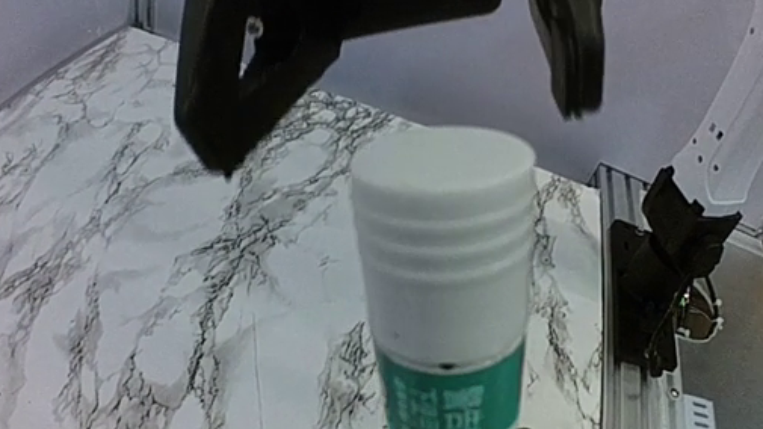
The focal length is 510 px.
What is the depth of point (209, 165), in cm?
7.7
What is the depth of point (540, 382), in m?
0.398
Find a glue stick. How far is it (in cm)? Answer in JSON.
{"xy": [444, 204], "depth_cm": 4.5}
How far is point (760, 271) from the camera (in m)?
0.614
